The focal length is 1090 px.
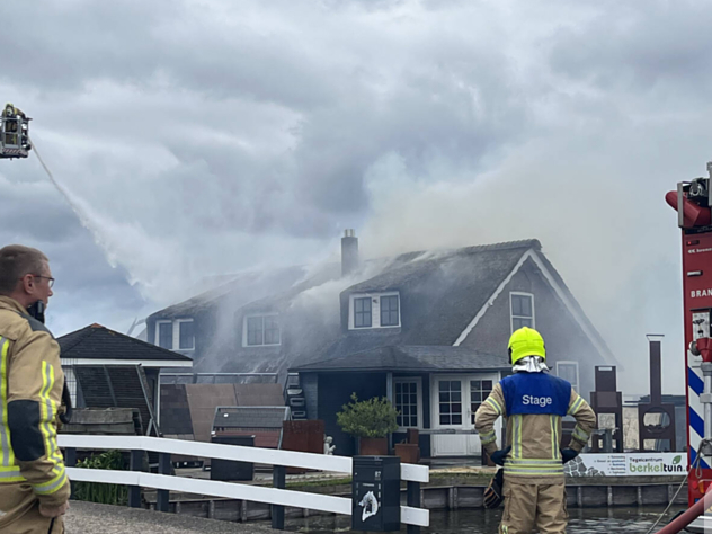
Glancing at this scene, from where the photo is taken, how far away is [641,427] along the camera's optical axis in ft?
82.0

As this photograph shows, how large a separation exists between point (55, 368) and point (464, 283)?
28133mm

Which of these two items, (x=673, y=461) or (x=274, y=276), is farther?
(x=274, y=276)

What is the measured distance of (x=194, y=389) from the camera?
27.2 meters

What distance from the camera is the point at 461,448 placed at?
90.5 ft

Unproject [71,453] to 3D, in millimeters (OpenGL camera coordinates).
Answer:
(-3827, -2511, -14715)

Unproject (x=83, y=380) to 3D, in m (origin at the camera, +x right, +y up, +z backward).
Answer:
(-5.13, -2.14, -20.63)

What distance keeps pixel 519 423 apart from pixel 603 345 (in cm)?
2713

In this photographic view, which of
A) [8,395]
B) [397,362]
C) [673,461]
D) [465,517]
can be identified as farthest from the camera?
[397,362]

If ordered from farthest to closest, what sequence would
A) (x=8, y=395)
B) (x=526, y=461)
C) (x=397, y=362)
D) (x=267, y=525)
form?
(x=397, y=362) > (x=267, y=525) > (x=526, y=461) > (x=8, y=395)

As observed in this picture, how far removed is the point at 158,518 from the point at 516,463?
5629mm

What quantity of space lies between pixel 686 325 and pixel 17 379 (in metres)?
5.74

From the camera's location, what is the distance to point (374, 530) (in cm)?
1061

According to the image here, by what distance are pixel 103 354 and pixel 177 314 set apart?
40.0ft

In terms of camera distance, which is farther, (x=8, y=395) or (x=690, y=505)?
(x=690, y=505)

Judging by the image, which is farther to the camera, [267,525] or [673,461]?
[673,461]

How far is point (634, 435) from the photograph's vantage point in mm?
31550

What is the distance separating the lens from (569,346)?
32943 mm

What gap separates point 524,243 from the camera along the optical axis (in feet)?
105

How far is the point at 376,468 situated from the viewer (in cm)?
1064

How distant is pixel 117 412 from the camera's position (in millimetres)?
14168

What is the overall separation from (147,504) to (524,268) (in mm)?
20577

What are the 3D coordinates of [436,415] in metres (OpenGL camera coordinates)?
(2.06, -3.79, -27.74)
